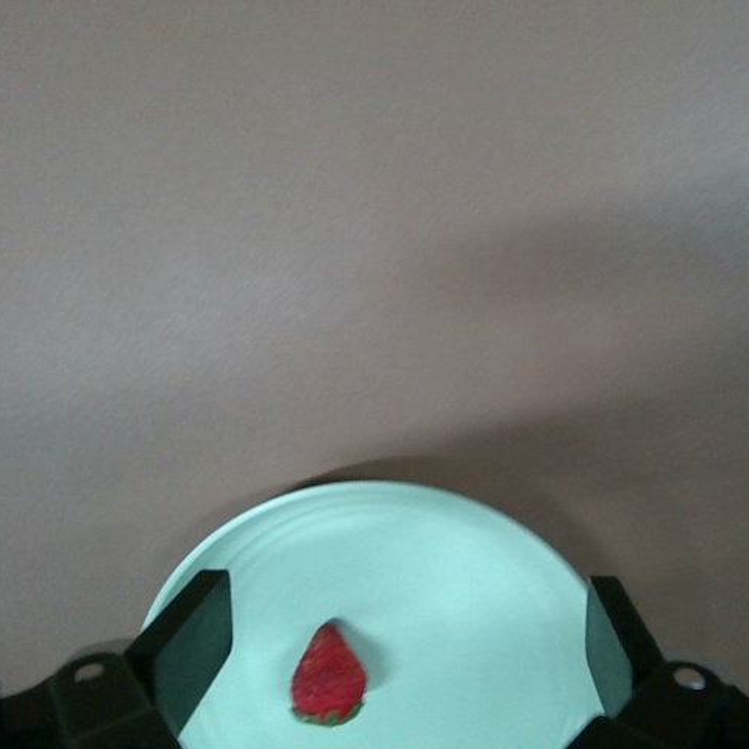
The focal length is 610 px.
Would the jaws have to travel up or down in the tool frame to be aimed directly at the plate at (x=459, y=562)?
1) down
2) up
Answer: 1)
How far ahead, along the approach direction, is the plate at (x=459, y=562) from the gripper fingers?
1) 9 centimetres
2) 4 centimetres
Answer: 1)
